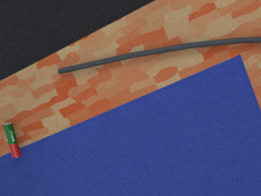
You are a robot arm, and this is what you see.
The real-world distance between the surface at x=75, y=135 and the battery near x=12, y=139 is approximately 77 millimetres.
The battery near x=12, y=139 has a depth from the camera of 348 millimetres.
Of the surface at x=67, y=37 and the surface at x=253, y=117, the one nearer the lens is the surface at x=253, y=117.
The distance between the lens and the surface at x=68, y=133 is 344 millimetres.
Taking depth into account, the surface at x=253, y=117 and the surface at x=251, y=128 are 14 millimetres apart.
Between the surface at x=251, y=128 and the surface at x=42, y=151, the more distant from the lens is the surface at x=42, y=151.
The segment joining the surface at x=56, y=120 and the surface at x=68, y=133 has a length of 21 millimetres.
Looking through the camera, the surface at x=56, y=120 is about 343 millimetres away.
